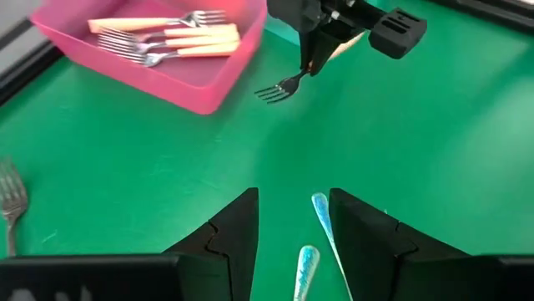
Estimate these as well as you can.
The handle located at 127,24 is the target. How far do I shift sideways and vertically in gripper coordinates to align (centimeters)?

The sideways and vertical offset from the gripper's axis to the handle located at 127,24 is 23.0 centimeters to the left and 10.0 centimeters up.

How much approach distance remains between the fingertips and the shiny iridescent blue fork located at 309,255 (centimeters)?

Along the tool axis, the shiny iridescent blue fork located at 309,255 sits beyond the tool tip by 14.3 centimeters.

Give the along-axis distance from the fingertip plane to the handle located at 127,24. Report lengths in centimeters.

Measured along the approach axis, the fingertips are short of the handle located at 127,24 by 35.6 centimeters.

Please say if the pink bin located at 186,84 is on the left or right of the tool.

To grasp the pink bin located at 186,84, the jaws have to slide left.

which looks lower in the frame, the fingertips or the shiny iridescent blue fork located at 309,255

The shiny iridescent blue fork located at 309,255 is lower in the frame.

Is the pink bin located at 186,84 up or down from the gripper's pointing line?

To aim directly at the pink bin located at 186,84, the end effector must shift, in its own frame, up.

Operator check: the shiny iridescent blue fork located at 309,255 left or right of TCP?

The shiny iridescent blue fork located at 309,255 is positioned to the gripper's right.

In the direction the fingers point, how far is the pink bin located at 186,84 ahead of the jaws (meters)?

Along the tool axis, the pink bin located at 186,84 sits beyond the tool tip by 0.224 meters.

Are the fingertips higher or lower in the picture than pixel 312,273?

In the picture, the fingertips appear higher than pixel 312,273.

